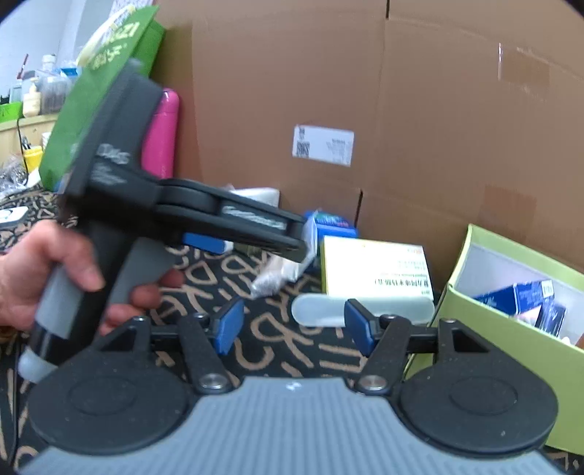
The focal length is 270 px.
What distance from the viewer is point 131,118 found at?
0.402ft

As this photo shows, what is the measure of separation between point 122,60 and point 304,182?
0.420 meters

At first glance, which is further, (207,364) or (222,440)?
(207,364)

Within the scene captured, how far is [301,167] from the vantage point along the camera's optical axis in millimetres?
349

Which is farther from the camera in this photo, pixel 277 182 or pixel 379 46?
pixel 277 182

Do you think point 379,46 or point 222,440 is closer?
point 222,440

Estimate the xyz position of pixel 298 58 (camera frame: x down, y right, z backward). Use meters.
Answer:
(-0.239, 0.006, -0.294)

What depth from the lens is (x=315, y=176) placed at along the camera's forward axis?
1.125ft

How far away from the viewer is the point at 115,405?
0.043m

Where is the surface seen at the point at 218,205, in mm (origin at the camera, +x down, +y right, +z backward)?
(-21, -43, -149)

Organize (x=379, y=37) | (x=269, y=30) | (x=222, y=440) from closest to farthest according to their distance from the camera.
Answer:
(x=222, y=440), (x=379, y=37), (x=269, y=30)

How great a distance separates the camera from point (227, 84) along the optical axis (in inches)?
14.44

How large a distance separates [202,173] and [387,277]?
1.170ft

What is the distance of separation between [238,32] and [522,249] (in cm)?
48.3

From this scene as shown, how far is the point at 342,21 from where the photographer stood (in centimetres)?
24.3

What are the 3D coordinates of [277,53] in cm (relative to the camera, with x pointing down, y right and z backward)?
(-25.8, -2.2, -30.5)

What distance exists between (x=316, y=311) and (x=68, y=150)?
1.844 feet

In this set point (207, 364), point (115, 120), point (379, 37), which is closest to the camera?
point (207, 364)

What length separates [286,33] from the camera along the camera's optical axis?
28.6cm

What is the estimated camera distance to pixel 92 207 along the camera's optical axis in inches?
4.67

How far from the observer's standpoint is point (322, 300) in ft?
0.805

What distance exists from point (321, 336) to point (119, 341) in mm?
188

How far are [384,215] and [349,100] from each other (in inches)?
5.65
